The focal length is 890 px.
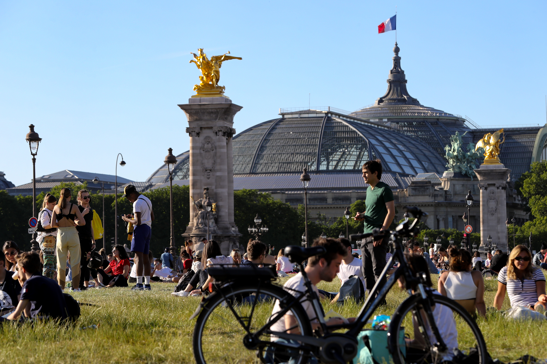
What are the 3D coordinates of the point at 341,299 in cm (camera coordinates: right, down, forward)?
(95, 165, 1251)

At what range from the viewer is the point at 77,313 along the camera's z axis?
10.3m

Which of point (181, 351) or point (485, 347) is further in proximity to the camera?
point (181, 351)

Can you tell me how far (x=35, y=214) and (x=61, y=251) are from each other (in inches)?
1287

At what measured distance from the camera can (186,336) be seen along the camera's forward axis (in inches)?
384

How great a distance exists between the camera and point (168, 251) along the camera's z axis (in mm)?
42285

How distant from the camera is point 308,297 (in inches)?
274

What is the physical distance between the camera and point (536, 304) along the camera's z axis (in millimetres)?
11013

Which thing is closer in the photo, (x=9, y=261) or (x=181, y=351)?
(x=181, y=351)

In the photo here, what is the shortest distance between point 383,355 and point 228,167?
39.0 metres

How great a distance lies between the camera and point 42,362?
816 centimetres

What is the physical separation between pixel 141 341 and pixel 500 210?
63895 mm

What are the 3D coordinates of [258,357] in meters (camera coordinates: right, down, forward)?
(-0.12, 1.39, 7.04)

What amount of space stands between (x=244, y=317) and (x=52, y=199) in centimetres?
976

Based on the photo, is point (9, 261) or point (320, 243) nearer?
point (320, 243)

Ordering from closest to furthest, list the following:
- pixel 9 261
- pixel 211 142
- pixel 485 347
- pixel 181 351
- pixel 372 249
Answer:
1. pixel 485 347
2. pixel 181 351
3. pixel 372 249
4. pixel 9 261
5. pixel 211 142

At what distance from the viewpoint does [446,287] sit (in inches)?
430

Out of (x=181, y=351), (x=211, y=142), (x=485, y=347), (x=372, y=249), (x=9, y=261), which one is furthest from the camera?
(x=211, y=142)

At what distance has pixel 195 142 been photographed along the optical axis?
150ft

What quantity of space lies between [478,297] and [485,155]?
6173cm

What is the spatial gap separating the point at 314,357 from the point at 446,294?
4349 millimetres

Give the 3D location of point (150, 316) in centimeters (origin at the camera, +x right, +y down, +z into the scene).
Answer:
(-155, 171, 1124)

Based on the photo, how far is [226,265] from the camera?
7016mm
